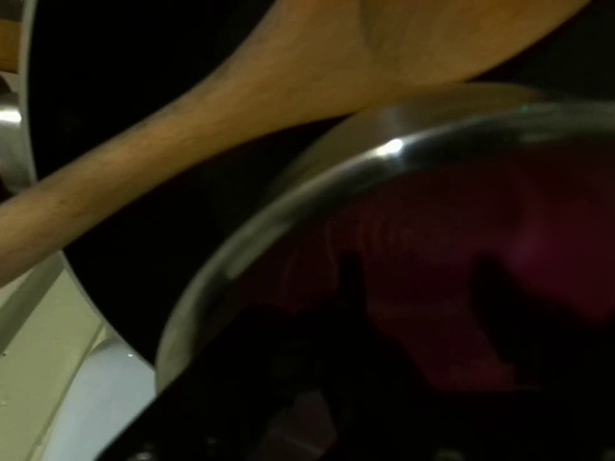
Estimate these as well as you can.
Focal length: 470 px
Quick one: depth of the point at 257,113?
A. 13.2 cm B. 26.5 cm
A
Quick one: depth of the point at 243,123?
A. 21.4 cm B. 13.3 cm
B
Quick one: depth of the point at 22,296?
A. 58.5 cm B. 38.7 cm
B
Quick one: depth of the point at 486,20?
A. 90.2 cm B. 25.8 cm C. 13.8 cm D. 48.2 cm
C
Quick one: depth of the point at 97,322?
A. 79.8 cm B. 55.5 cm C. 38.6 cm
C
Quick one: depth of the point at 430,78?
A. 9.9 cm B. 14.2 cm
B
